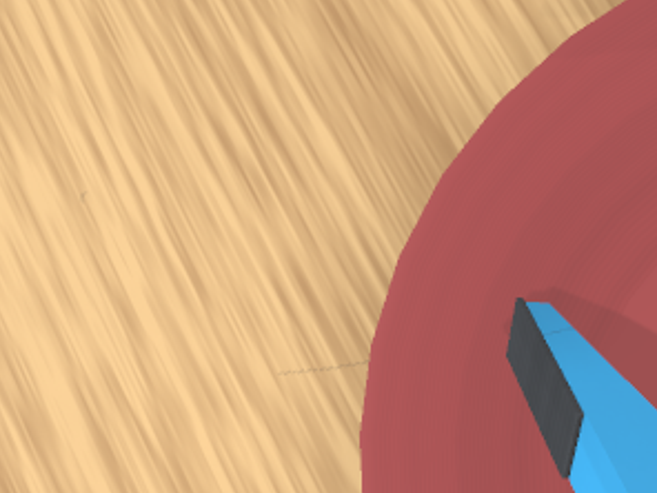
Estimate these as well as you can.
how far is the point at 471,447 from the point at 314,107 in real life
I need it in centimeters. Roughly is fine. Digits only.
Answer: 9
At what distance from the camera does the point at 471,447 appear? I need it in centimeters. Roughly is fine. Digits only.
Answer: 22
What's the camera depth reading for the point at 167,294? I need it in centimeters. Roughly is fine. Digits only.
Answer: 25
